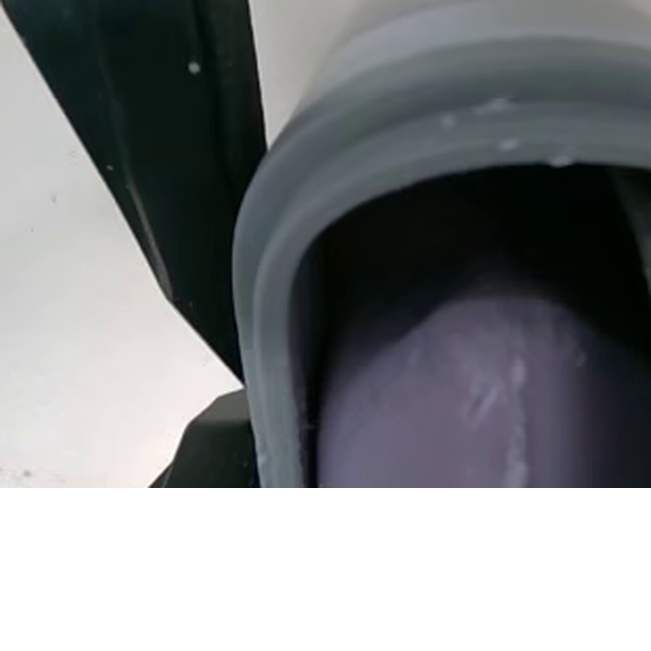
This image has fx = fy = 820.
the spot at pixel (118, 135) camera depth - 6.5 centimetres
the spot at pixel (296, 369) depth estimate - 6.0 centimetres
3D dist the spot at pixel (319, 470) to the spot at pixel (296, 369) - 0.8 centimetres
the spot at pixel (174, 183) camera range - 6.5 centimetres
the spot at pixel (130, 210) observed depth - 6.7 centimetres
